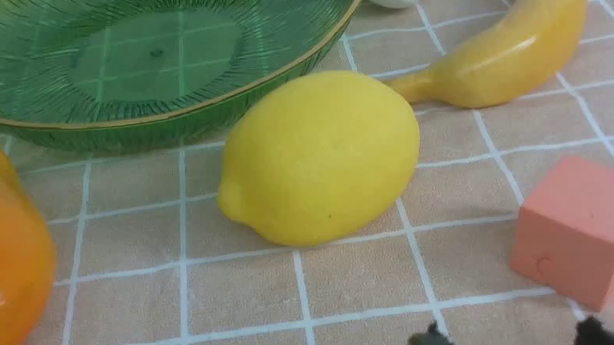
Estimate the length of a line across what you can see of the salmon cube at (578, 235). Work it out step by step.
Real size: about 4.8 cm
Edge pixels: (553, 288), (611, 168)
Size in the image = sqrt((611 - 553)^2 + (288 - 168)^2) = 133 px
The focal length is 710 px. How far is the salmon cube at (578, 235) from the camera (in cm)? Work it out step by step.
Distance = focal length * real size / size in the image = 710 * 4.8 / 133 = 25.6 cm
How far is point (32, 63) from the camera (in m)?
0.442
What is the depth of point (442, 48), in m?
0.389
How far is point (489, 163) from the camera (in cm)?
31.7
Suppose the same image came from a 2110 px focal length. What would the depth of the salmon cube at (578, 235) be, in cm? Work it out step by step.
Distance = focal length * real size / size in the image = 2110 * 4.8 / 133 = 76.2 cm
